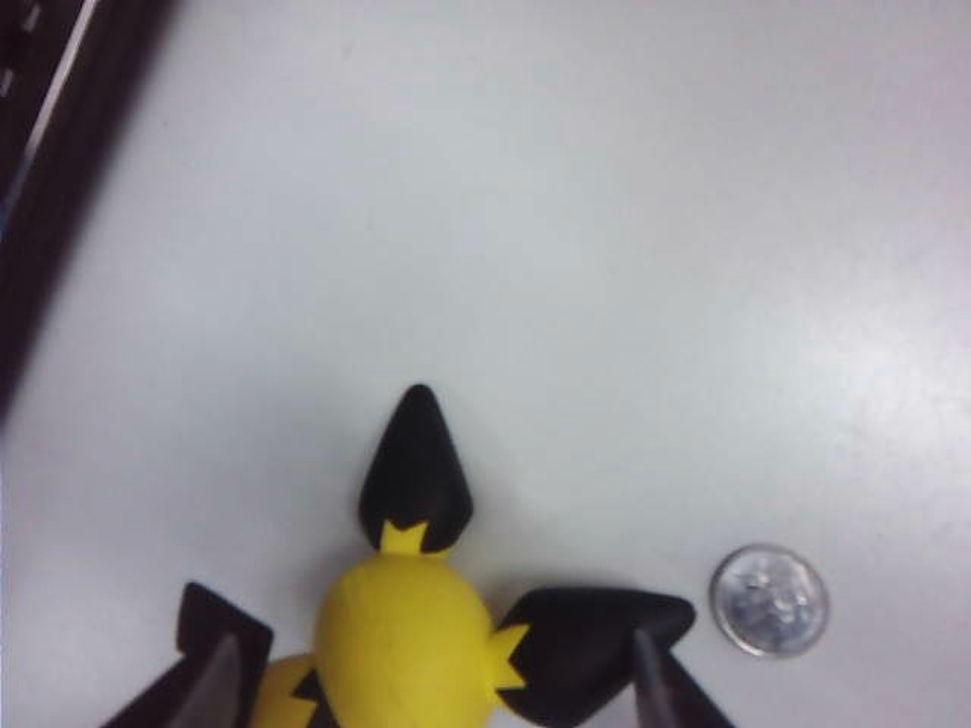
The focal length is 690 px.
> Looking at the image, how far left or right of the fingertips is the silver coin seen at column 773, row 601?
5.5 centimeters right, approximately.
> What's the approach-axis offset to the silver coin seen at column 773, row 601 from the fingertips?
Roughly 1.7 centimeters ahead of the tips.
